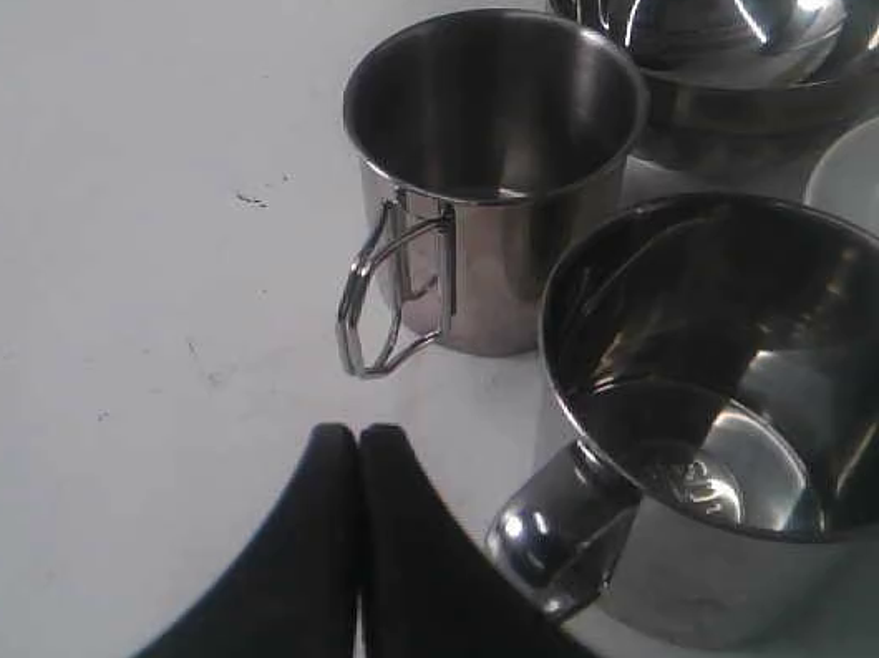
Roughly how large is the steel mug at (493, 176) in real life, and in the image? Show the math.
Physical size ~ 10.5 cm
Edges: (488, 354), (498, 11)
Size in the image = sqrt((498 - 488)**2 + (354 - 11)**2) = 343 px
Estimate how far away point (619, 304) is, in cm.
20.1
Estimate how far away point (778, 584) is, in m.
0.155
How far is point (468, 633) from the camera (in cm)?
6.8
